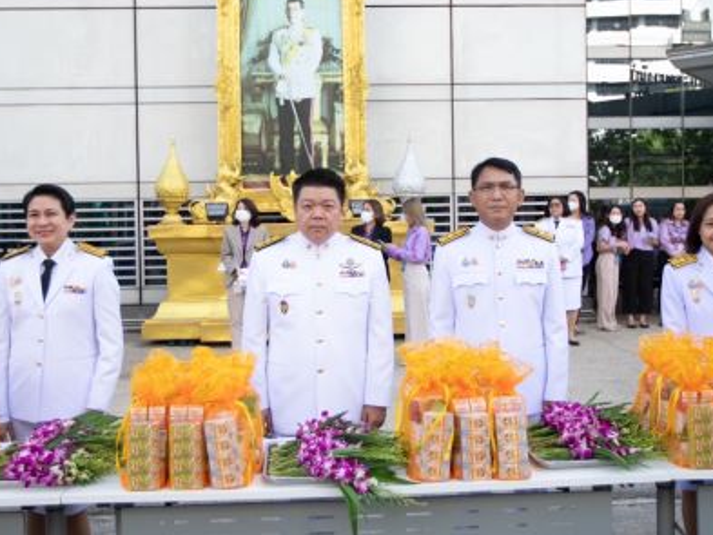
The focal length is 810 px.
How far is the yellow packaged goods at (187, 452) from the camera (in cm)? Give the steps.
Edges: (186, 405), (188, 489)
True span ≈ 27.1 cm
Apparent span = √((188 − 186)² + (489 − 405)²) = 84 px
Depth = focal length × true span ÷ apparent span = 810 × 27.1 ÷ 84 = 261.3 cm
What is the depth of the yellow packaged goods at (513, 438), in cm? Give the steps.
Edges: (509, 395), (513, 480)
True span ≈ 28.1 cm
Apparent span = √((513 − 509)² + (480 − 395)²) = 85 px
Depth = focal length × true span ÷ apparent span = 810 × 28.1 ÷ 85 = 267.8 cm
